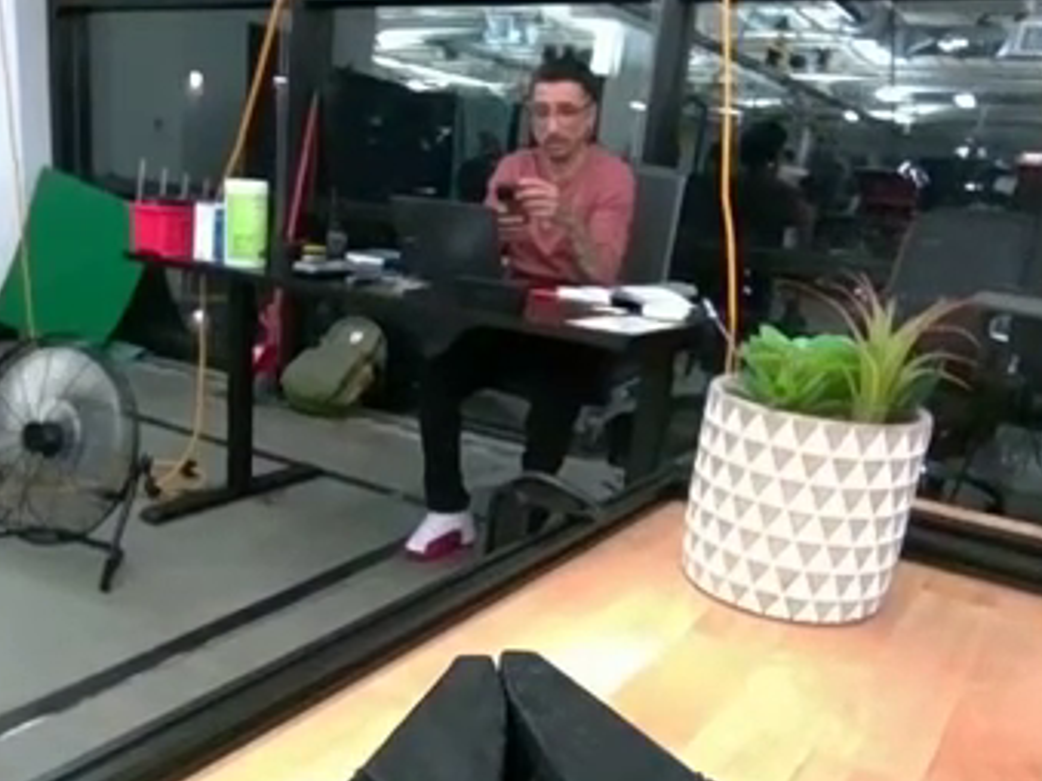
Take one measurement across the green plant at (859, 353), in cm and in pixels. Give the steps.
Real span ≈ 11.5 cm
Edge pixels: (751, 338), (949, 367)
Span in the image = √((949 − 751)² + (367 − 338)²) = 200 px
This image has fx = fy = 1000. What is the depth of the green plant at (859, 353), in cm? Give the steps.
Depth = focal length × real span ÷ span in the image = 1000 × 11.5 ÷ 200 = 57.5 cm
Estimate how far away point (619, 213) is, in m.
2.356
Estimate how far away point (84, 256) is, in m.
3.521
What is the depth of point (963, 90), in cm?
295.5
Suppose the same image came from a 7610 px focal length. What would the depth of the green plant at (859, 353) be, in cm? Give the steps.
Depth = focal length × real span ÷ span in the image = 7610 × 11.5 ÷ 200 = 437.6 cm
